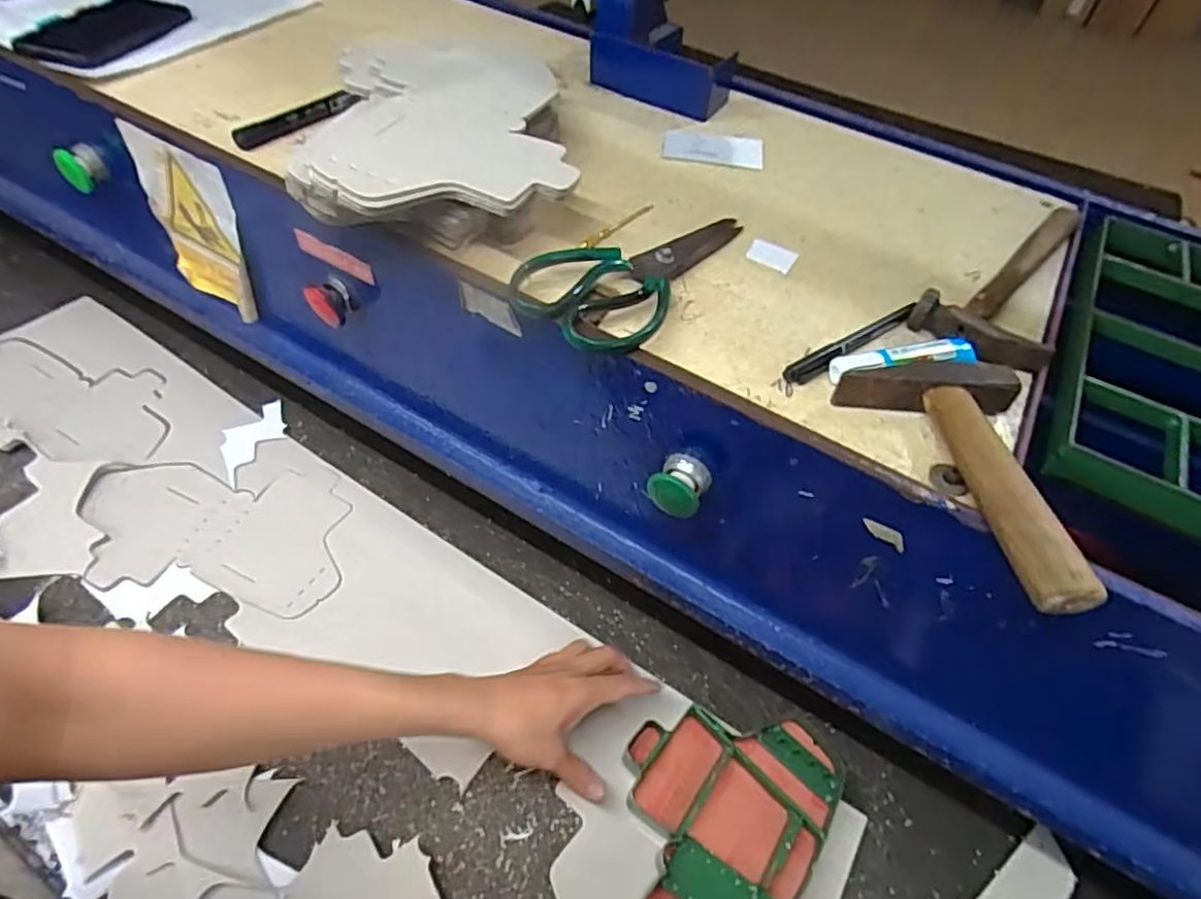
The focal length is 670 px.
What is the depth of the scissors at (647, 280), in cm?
49.4
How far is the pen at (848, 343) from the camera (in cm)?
46.1
